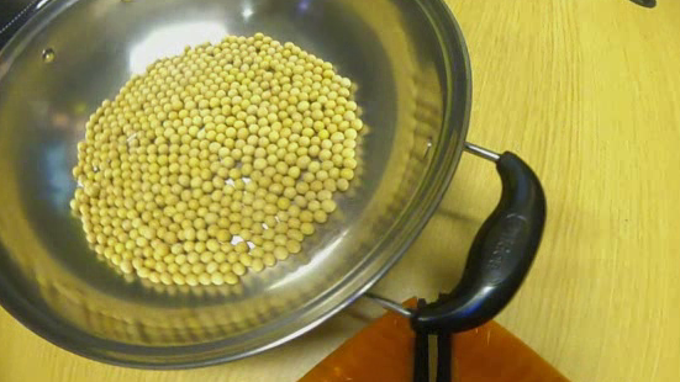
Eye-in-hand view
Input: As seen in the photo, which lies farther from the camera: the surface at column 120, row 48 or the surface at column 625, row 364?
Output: The surface at column 120, row 48.
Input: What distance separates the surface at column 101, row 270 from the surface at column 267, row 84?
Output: 15.0 centimetres.
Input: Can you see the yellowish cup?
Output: Nope.
